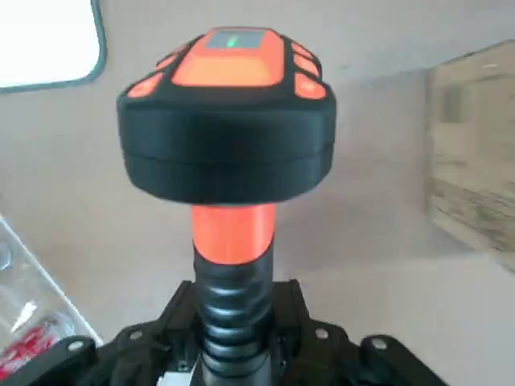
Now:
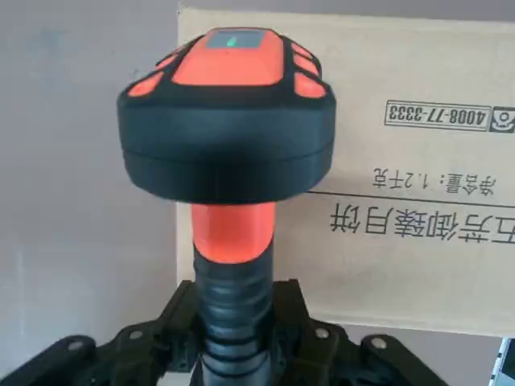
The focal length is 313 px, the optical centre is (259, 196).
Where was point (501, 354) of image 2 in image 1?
out of view
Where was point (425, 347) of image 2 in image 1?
out of view
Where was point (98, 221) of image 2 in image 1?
[286, 247]
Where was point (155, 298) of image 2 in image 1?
[352, 315]
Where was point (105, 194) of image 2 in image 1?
[292, 217]
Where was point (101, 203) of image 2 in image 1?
[289, 227]
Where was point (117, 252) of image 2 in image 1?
[309, 276]
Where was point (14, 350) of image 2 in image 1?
out of view
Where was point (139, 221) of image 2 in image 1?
[332, 239]
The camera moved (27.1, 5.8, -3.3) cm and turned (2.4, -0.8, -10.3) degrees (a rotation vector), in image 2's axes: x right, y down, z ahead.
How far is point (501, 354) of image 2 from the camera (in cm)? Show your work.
In image 1: out of view, so can't triangulate
Estimated depth ≈ 47.6 cm
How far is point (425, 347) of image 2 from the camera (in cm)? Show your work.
In image 1: out of view, so can't triangulate
Estimated depth ≈ 47.6 cm
